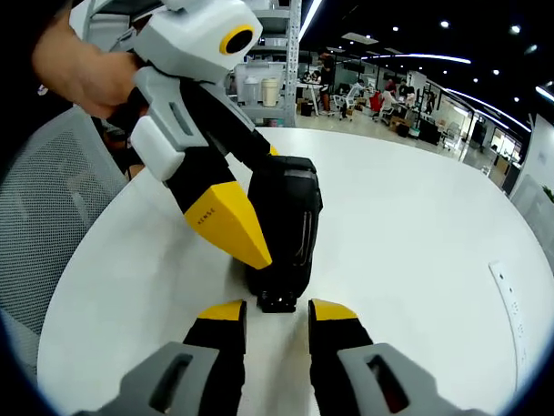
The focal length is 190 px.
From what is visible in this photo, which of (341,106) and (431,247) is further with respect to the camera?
(341,106)

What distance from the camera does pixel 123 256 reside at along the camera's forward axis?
0.504 ft

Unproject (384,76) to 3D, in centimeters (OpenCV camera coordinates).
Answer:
(316.8, -395.8, 405.9)

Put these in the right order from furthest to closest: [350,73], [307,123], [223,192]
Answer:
[350,73], [307,123], [223,192]

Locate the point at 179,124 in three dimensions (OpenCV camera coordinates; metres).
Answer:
(-0.048, -0.041, 0.080)

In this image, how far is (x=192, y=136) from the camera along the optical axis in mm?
80

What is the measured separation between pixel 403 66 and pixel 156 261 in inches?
269.74

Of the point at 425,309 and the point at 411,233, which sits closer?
the point at 425,309

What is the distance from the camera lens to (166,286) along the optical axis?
0.14 meters

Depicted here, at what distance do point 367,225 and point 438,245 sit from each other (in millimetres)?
107

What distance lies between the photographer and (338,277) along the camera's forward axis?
0.15m

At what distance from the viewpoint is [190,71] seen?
0.292 feet

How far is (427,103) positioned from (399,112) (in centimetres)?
101.8

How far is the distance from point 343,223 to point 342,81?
5.59 meters

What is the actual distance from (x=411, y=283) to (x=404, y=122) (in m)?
4.72

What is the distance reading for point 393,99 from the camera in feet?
11.60

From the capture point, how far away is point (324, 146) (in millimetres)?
387

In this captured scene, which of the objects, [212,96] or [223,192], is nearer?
[223,192]

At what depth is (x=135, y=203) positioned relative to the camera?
22.4cm

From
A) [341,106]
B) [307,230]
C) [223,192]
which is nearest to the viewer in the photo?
[223,192]

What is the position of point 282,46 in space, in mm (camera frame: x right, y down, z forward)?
(47, -1652, 1458)

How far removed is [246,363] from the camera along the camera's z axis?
0.10 m

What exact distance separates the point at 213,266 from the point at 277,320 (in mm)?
74
